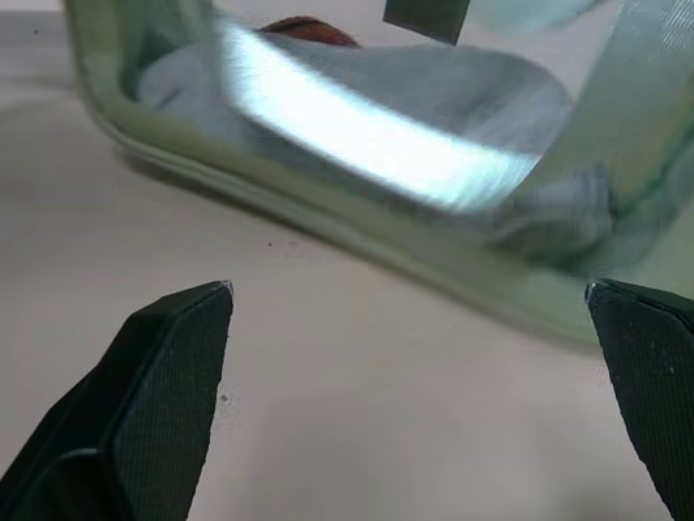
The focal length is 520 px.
The picture puts the spot at pixel column 612, row 210 at a depth of 0.165 m.
Of the spot at pixel column 690, row 311 and the spot at pixel column 141, row 127, the shallower in depth is the spot at pixel column 690, row 311.
The z-distance from the camera to the spot at pixel column 341, row 274 is 0.190 m.
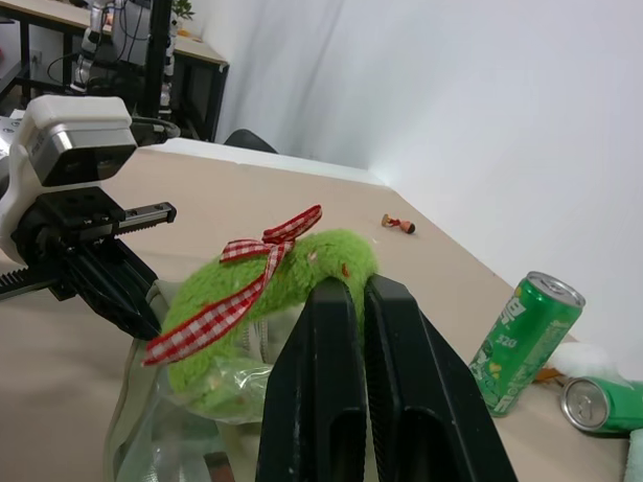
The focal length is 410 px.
The picture puts the spot at pixel column 580, row 376 at a depth of 0.448 m.
Of the spot at pixel column 589, row 192 and the spot at pixel column 345, row 338, the shallower in depth is the spot at pixel column 345, row 338.
The z-distance from the camera to the spot at pixel column 384, row 473 is 0.068 m.
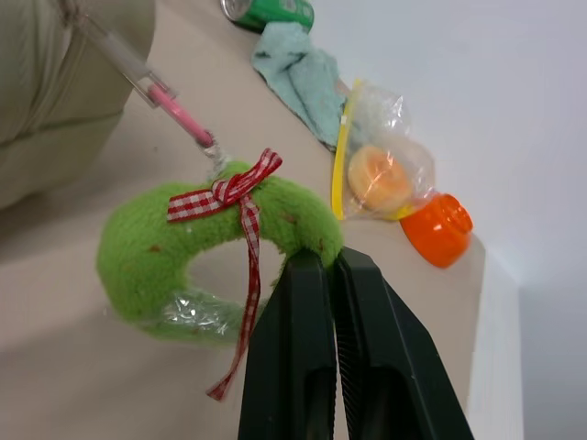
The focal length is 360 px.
The picture puts the spot at pixel column 356, row 325 at a depth of 0.067 m.
The z-distance from the camera to the spot at pixel column 253, row 59 is 0.438 m.
